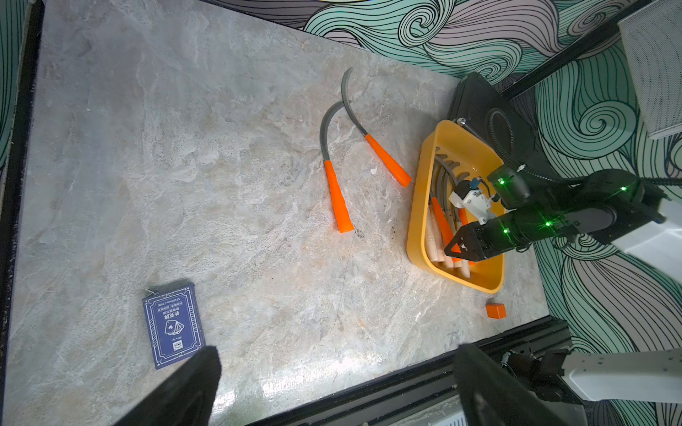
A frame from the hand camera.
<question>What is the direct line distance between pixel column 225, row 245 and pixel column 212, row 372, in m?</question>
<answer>0.34 meters</answer>
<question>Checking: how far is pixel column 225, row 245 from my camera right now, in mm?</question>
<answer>397 millimeters</answer>
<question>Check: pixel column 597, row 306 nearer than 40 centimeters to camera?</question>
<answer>no</answer>
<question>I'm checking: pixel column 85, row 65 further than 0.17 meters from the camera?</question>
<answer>yes</answer>
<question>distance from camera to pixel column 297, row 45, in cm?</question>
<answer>54 centimeters</answer>
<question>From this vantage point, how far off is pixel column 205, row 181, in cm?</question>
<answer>40 centimeters</answer>
